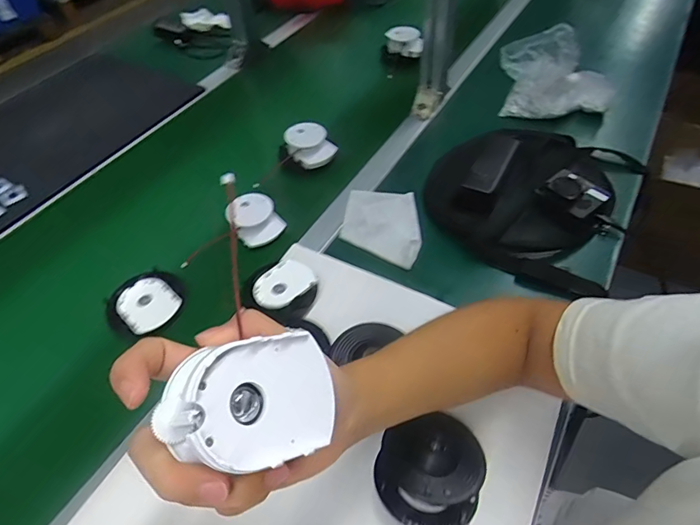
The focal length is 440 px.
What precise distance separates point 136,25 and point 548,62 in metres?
0.948

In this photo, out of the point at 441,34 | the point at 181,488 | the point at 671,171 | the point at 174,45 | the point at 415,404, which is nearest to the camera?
the point at 181,488

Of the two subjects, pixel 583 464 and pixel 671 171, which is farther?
pixel 671 171

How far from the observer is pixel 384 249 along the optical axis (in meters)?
0.609

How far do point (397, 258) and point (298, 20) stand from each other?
0.719 meters

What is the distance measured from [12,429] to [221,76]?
30.29 inches

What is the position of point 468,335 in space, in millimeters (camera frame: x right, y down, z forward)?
(102, 63, 383)

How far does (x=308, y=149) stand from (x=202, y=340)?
530mm

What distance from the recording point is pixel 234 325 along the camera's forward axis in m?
0.230

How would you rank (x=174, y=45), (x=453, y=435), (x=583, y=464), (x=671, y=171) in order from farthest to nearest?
(x=671, y=171), (x=174, y=45), (x=583, y=464), (x=453, y=435)

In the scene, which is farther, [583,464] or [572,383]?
[583,464]

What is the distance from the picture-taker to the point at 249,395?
0.215 m

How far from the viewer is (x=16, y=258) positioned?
2.678ft

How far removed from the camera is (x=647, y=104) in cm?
97.2

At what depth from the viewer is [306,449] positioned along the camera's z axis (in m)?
0.218

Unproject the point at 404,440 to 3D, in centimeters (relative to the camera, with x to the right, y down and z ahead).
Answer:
(5.1, 16.6, 41.3)

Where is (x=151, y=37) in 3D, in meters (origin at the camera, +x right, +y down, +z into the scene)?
(-0.478, -0.544, 1.072)

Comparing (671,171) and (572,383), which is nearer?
(572,383)

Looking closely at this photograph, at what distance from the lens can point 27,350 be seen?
2.710 feet

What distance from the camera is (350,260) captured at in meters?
0.601

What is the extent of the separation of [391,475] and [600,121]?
0.726m

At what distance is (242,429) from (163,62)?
112.5 centimetres

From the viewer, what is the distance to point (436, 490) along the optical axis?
39.0cm
